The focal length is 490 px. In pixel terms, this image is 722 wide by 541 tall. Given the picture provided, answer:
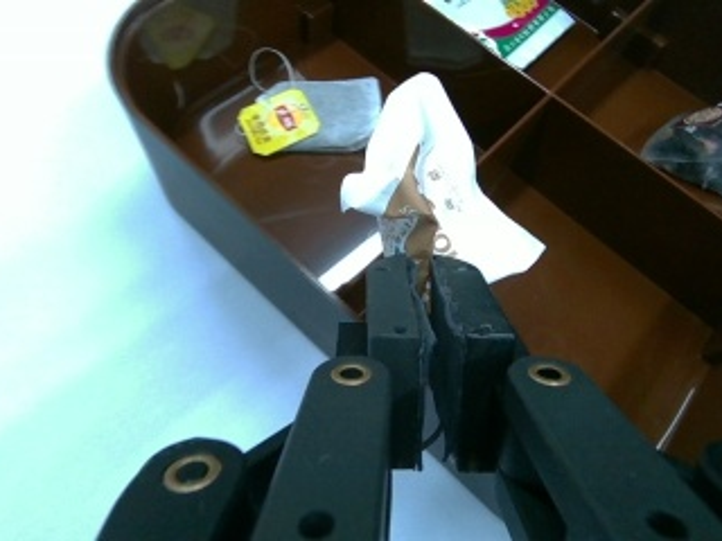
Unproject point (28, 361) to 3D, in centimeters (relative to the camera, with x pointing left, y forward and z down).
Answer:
(12.1, 18.1, 3.3)

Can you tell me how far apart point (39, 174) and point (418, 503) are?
0.669 ft

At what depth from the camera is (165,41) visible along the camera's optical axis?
19.0cm

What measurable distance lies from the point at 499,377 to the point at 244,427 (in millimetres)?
129

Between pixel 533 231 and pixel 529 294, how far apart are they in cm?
3.2

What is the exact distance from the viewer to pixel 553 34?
27.0 cm

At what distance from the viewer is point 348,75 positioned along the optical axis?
248mm

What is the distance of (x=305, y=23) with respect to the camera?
0.241 meters

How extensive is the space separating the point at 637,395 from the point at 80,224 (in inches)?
9.38

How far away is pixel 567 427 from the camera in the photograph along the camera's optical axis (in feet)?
0.188

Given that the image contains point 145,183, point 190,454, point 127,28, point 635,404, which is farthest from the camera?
point 145,183

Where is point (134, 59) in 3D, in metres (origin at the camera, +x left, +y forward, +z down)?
(0.080, 0.175, -0.074)

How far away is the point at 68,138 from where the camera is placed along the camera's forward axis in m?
0.220

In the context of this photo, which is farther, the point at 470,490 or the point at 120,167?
the point at 120,167

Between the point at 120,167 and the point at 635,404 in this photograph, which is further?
the point at 120,167

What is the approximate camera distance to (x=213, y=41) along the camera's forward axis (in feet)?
0.688

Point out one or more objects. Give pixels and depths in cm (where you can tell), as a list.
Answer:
- white paper sachet (429, 183)
- dark pyramid tea bag (714, 136): 22.3 cm
- yellow tag (310, 109): 22.7 cm

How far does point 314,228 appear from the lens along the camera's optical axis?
0.691ft
